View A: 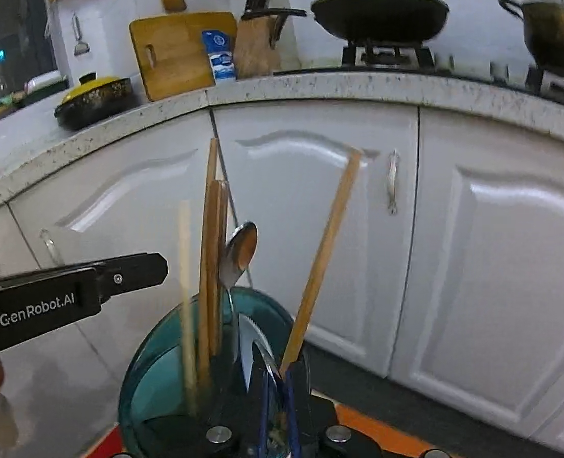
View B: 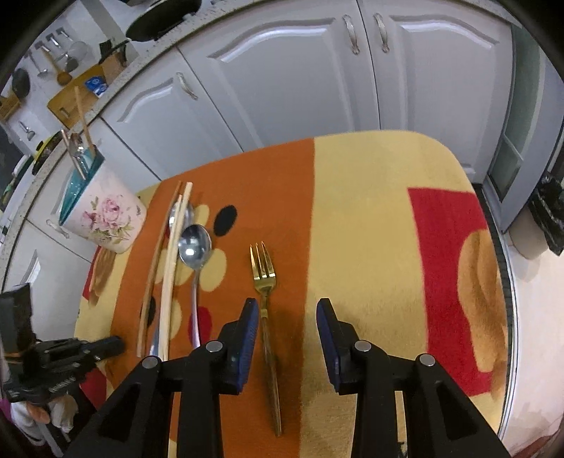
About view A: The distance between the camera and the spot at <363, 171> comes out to 52.2 cm.
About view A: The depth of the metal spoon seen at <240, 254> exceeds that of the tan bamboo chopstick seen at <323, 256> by 4.8 cm.
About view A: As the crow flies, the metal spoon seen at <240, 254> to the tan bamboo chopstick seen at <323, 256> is 6.5 cm.
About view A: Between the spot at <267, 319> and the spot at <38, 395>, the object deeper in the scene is the spot at <38, 395>.
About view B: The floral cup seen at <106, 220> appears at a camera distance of 21.3 cm.
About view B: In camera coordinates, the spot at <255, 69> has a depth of 39.7 cm.
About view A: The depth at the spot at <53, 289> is 8.6 cm.
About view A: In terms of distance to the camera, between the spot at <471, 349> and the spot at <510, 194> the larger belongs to the spot at <471, 349>.
